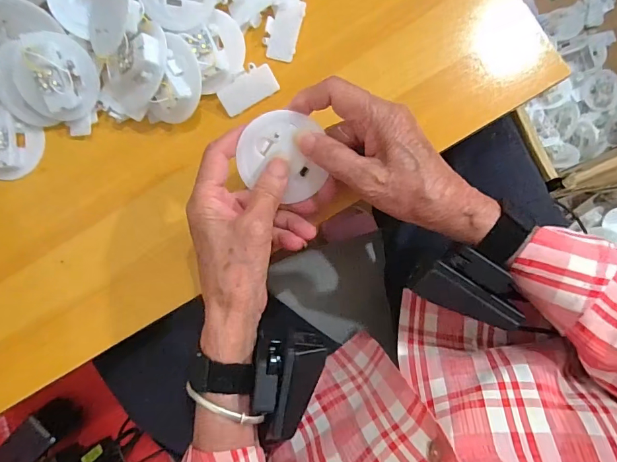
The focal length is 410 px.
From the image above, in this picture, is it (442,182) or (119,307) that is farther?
(119,307)

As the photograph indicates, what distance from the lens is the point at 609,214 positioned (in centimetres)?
57.7

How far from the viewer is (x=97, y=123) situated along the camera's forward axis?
1.166 ft

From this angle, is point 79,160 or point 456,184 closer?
point 456,184

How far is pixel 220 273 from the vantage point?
0.846ft

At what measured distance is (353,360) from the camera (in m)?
0.346

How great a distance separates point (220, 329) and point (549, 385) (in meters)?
0.205

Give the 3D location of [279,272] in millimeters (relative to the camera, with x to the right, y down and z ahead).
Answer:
(-32, 45, 449)

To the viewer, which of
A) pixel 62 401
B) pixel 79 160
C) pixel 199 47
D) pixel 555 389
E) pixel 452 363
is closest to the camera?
pixel 555 389

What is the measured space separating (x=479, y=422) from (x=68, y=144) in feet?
1.257

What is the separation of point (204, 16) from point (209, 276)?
0.209m

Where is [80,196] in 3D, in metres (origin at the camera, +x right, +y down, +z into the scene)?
(-0.201, -0.031, 0.362)

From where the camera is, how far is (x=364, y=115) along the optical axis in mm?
256

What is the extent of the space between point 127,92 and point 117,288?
0.539ft

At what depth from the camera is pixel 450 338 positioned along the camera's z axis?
32.2cm

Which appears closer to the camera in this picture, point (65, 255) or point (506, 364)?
point (506, 364)

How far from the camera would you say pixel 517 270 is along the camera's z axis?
25.6 cm

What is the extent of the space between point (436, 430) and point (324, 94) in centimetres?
21.3

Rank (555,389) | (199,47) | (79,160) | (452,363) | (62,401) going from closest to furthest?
(555,389), (452,363), (199,47), (79,160), (62,401)

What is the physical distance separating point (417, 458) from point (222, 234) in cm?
17.7

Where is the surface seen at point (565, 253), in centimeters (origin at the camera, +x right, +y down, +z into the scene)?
(15.2, 1.3, 24.2)

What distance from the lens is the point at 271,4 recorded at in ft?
1.093

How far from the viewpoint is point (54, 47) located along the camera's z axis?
325 millimetres
